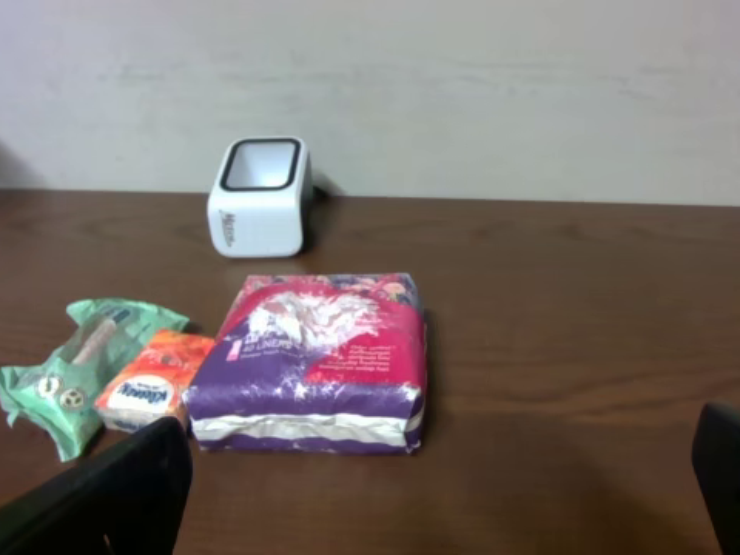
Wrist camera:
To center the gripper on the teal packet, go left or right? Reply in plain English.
Aligning the TCP with the teal packet requires a shift to the left.

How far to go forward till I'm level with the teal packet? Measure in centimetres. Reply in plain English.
Ignoring sideways offset, the teal packet is ahead of the fingertips along the approach axis by 16.0 centimetres.

